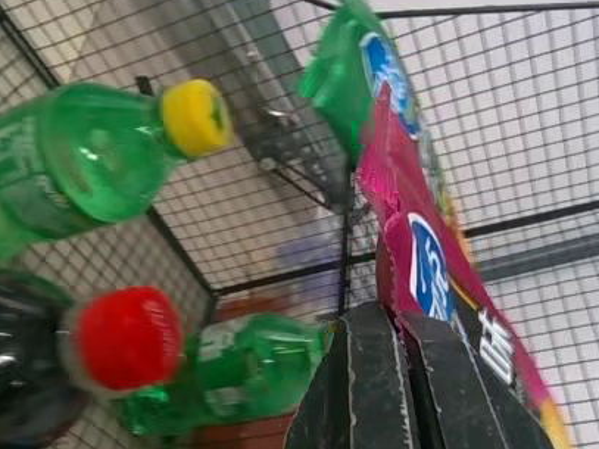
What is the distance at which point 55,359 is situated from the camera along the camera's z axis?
0.180 metres

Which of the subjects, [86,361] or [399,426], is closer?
[399,426]

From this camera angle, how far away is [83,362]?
176 mm

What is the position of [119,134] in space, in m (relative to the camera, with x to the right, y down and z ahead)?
(-0.072, -0.036, 0.244)

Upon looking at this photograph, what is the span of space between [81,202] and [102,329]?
91 millimetres

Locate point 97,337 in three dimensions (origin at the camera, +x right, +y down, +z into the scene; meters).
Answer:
(-0.059, 0.034, 0.174)

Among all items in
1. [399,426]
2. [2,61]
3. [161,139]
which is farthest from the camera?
[2,61]

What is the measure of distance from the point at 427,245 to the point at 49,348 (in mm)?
122

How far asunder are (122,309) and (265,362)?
0.176m

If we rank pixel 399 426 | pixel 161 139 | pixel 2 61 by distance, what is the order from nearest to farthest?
pixel 399 426
pixel 161 139
pixel 2 61

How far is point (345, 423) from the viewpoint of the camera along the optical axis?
6.5 centimetres

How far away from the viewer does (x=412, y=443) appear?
0.061 m

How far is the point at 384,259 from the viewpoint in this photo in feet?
0.337

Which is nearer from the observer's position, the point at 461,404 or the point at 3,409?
the point at 461,404

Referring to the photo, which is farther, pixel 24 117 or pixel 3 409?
pixel 24 117

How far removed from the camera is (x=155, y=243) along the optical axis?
0.442m

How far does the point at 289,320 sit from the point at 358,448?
0.978 ft

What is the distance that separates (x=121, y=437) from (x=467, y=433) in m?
0.344

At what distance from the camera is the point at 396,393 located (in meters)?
0.067

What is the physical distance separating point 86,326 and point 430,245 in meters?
0.107

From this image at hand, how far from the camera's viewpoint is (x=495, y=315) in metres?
0.171

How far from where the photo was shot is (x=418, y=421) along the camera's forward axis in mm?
66

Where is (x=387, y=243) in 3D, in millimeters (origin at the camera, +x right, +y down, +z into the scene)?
(16, 4, 104)
